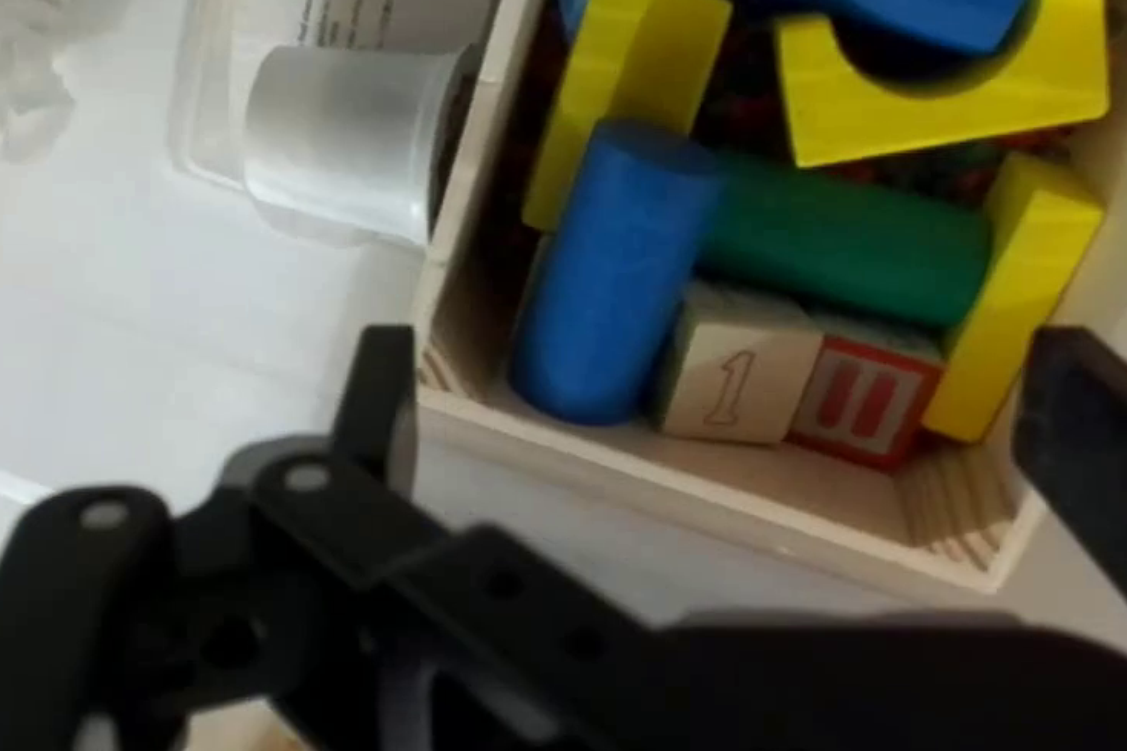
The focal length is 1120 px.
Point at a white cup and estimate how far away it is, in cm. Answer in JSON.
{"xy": [348, 140], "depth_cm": 24.3}
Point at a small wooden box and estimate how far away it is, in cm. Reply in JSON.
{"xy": [701, 505], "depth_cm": 23.6}
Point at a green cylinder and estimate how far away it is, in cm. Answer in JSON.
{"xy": [845, 244], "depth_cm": 24.2}
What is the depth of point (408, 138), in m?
0.24
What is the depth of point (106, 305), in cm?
31.9
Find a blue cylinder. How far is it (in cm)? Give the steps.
Position in the image: (617, 278)
Edge pixels: (559, 417), (667, 134)
Span in pixels = sqrt((667 - 559)^2 + (417 - 134)^2) = 303 px
Physical span ≈ 6.3 cm
Depth = focal length * physical span / span in pixels = 1120 * 6.3 / 303 = 23.3 cm
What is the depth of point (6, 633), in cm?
9.1
